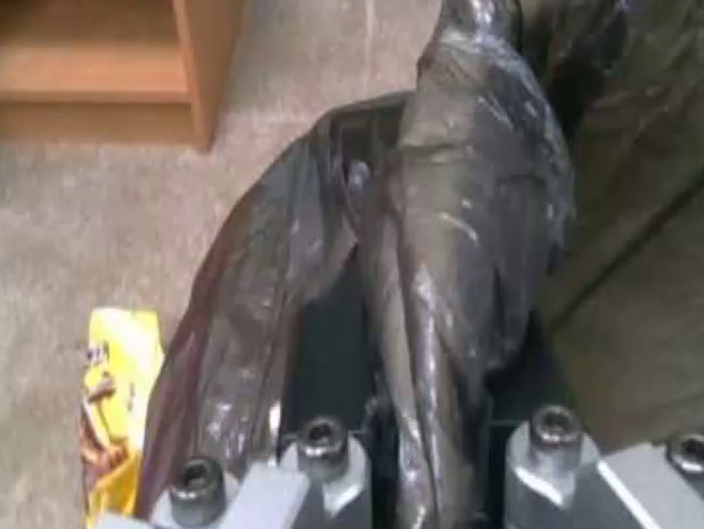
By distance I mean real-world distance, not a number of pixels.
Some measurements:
How far do you reckon the spot at column 489, row 150 is from the spot at column 505, row 200? No need to be exact.
=> about 1 centimeter
How far do you reckon the dark bag seen at column 469, row 218 is from the spot at column 243, row 138? No need to be exact.
=> about 74 centimeters
How far do you reckon the spot at column 470, row 226 is from the spot at column 89, row 11? No need to be exact.
=> about 90 centimeters
How far do you reckon the spot at column 16, row 307 is from the spot at column 49, row 109? No need to be exact.
=> about 23 centimeters
At what distance from the camera does the dark bag seen at column 469, row 218 appear? No need to be exact.
=> about 13 centimeters
quick q: the spot at column 89, row 11 under 110 centimeters from the cam? (Y/N)
=> Y
